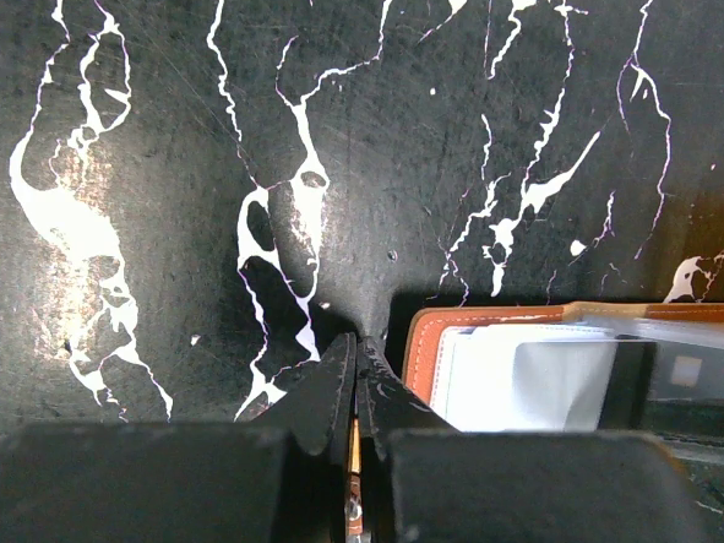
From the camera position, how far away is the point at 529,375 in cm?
15.5

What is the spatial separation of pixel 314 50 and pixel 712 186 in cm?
15.7

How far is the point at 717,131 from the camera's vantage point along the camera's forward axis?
17.5 cm

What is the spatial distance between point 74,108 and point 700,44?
0.195 m

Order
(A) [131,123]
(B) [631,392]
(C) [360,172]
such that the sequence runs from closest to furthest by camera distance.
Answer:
(A) [131,123]
(C) [360,172]
(B) [631,392]

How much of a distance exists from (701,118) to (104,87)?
0.193 m

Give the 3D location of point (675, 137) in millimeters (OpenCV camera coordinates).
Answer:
(112, -48, 171)

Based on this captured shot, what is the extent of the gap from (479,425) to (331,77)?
0.380 ft

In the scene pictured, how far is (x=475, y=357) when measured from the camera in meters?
0.148

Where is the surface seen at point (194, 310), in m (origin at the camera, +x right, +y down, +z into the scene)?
(-0.048, 0.011, 0.135)

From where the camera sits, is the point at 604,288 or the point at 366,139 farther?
the point at 604,288

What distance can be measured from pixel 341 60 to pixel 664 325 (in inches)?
5.70

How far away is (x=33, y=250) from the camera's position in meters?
0.120

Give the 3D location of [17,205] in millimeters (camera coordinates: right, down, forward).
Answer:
(-85, -16, 117)

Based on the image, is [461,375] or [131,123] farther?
[461,375]

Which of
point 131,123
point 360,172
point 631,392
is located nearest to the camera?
point 131,123

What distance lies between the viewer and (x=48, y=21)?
0.111 m

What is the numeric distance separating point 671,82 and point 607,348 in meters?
0.094

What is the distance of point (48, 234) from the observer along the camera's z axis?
12.0cm

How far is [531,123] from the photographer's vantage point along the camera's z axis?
6.00 inches

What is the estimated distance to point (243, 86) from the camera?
0.412ft

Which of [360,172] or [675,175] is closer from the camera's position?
[360,172]

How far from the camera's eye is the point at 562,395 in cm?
16.0
